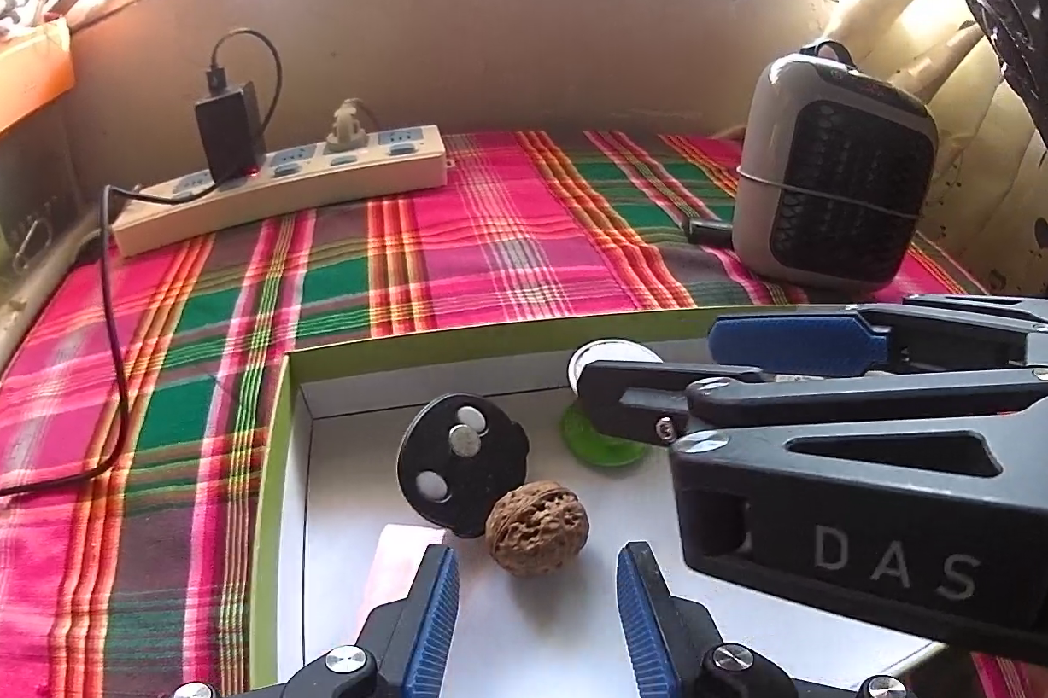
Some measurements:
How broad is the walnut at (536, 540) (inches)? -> Close to 1.2 inches.
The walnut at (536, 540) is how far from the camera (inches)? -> 5.6 inches, roughly.
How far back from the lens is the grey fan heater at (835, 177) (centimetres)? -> Around 21.9 centimetres.
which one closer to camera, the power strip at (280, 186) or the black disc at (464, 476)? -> The black disc sits closer.
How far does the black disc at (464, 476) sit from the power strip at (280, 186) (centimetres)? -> The distance is about 26.9 centimetres.
